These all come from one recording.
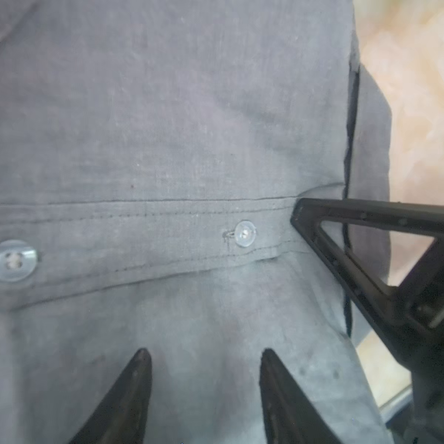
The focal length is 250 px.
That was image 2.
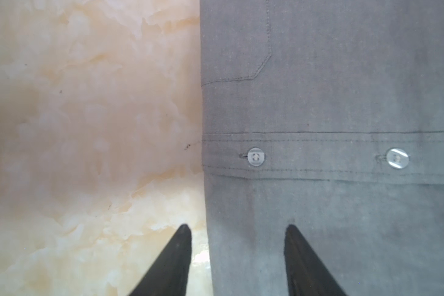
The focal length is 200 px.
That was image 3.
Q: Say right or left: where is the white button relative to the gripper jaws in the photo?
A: right
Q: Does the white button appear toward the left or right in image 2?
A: left
